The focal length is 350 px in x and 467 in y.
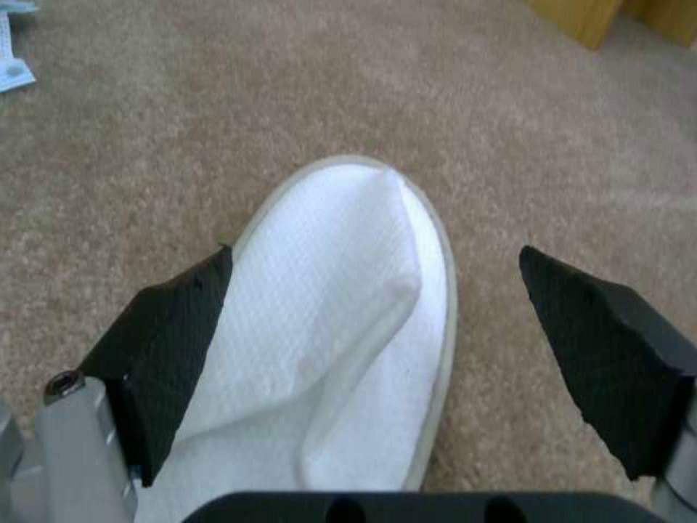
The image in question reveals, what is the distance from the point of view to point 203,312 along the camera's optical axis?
102mm

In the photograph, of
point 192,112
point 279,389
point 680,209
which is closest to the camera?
point 279,389

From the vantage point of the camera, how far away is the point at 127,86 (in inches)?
10.06

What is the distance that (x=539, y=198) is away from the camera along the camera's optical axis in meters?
0.289

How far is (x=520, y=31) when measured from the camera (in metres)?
0.530

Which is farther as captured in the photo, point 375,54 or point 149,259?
point 375,54

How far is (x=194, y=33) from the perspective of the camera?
1.050 feet

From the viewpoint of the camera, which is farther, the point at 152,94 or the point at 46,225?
the point at 152,94

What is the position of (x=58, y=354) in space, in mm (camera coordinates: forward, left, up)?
(146, 121, -29)

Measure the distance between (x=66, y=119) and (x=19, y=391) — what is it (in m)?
0.146

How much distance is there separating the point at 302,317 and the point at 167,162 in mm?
127

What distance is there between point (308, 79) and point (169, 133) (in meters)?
0.130

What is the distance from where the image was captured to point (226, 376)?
0.152m

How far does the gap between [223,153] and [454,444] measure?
0.193m

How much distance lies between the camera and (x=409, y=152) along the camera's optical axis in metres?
0.287

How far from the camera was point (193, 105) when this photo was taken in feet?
0.854

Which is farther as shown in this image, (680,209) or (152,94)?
(680,209)

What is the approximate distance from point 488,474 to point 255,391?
0.107 meters

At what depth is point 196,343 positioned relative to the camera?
97 mm

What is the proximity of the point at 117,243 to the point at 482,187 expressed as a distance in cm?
25.0

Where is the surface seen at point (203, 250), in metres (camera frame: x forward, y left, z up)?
(0.191, 0.079, 0.004)

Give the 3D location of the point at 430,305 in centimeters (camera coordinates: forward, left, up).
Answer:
(18.7, -4.4, -1.7)

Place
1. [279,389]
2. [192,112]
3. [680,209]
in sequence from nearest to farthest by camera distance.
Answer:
1. [279,389]
2. [192,112]
3. [680,209]
